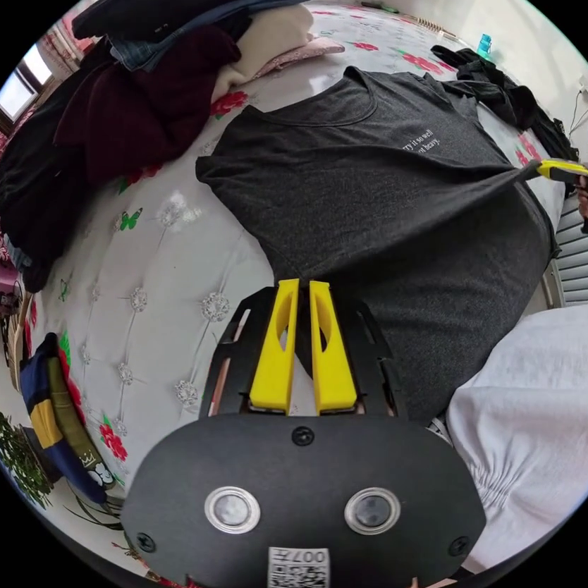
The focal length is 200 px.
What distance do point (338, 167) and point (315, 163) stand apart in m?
0.029

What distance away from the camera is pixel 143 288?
0.741ft

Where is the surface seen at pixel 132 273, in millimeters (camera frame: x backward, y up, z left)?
(-229, 26, 231)

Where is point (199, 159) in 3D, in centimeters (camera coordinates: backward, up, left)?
(-19.2, 16.0, 11.7)

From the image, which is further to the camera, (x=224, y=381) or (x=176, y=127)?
(x=176, y=127)

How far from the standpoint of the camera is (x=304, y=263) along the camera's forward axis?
197 millimetres

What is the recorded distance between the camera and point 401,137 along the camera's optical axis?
20.5cm

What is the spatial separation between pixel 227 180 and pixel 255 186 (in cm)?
3.5

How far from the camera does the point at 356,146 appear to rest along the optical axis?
0.679 ft

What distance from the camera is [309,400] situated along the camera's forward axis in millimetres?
197

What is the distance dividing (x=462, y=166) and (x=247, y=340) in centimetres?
35.8

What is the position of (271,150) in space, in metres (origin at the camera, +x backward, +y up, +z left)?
(-0.218, 0.187, 0.032)

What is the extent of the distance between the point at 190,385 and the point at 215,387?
0.191 m

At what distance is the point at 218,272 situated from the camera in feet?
0.718

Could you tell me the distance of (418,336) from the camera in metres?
0.188

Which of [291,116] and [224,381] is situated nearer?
[224,381]

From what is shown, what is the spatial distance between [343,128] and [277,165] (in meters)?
0.117

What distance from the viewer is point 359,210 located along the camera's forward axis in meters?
0.202

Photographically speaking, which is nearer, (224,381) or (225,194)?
(224,381)

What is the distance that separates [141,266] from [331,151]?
298mm

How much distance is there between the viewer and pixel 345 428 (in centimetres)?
4.9
